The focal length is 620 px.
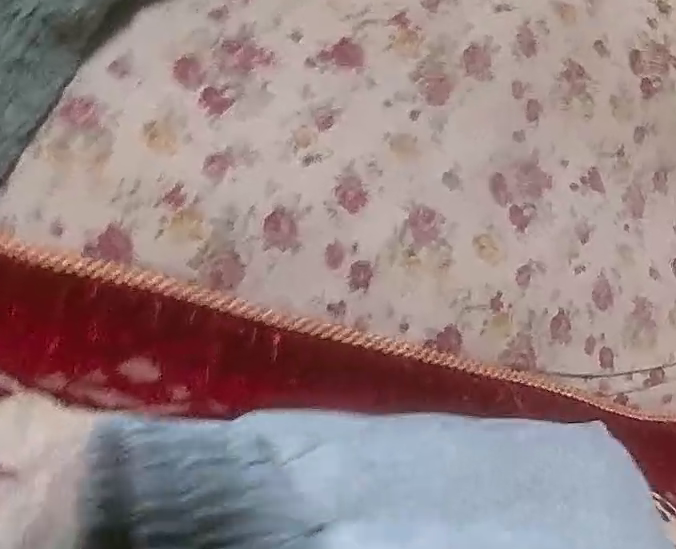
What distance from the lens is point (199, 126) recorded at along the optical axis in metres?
0.408

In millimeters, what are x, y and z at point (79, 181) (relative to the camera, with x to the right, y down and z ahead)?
(-165, -68, 376)

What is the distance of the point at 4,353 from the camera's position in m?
0.340

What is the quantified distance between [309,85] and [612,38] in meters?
0.302

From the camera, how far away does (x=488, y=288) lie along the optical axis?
1.592 ft

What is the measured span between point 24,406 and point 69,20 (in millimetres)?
236

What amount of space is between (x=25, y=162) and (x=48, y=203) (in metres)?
0.033

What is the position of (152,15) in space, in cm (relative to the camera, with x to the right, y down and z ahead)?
(-12.5, -19.4, 40.4)

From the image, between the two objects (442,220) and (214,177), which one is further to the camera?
(442,220)

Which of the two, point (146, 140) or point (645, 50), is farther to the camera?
point (645, 50)

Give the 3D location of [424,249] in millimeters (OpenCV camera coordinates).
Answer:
(65, -20, 465)

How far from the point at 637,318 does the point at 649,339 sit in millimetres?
28

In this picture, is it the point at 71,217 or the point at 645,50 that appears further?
the point at 645,50

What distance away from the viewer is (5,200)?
0.359 metres

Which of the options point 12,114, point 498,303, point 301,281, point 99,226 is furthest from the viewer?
point 498,303

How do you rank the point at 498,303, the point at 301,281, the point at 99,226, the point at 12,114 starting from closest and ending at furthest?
the point at 12,114 < the point at 99,226 < the point at 301,281 < the point at 498,303

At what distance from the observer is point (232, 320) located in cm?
41.0

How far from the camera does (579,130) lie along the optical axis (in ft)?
1.720

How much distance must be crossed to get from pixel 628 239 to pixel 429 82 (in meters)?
0.253

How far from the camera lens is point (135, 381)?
1.193 ft

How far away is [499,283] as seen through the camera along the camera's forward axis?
1.603 ft

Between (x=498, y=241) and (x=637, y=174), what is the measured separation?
0.203 metres

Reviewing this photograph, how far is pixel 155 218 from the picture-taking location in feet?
1.293
